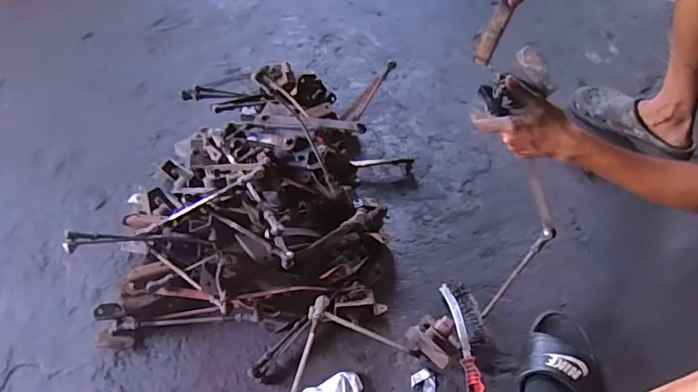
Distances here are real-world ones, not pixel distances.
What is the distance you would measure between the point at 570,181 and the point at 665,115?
0.895 feet

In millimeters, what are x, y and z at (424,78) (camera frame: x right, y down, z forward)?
(200, -312, 1240)

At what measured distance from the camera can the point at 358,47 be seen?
1370 mm

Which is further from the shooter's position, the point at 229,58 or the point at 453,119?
the point at 229,58

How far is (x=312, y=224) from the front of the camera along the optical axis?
0.944 meters

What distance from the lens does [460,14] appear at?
1397mm

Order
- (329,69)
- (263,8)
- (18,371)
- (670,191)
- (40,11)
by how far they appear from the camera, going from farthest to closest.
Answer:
(40,11) > (263,8) > (329,69) > (18,371) > (670,191)

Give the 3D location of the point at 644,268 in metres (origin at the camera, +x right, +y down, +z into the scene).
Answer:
(0.601, 0.147, 0.937)

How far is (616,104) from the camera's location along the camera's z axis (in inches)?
42.38

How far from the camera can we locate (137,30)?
1.538 meters

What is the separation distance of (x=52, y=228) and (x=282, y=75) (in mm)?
609

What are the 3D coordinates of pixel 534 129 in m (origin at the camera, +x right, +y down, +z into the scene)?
(0.262, -0.095, 0.656)

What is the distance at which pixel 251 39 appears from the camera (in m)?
1.435

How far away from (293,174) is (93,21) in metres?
1.113

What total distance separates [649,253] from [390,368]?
0.574 metres

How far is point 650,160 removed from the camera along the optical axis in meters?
0.648

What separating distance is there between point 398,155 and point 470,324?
412 millimetres

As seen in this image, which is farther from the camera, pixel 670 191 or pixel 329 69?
pixel 329 69

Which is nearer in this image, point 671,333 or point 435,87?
point 671,333

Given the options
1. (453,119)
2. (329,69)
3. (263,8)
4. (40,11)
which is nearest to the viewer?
(453,119)

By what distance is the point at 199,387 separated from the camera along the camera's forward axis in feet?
2.766

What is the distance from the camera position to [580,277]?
0.956 metres

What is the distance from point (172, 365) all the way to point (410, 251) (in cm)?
47.8
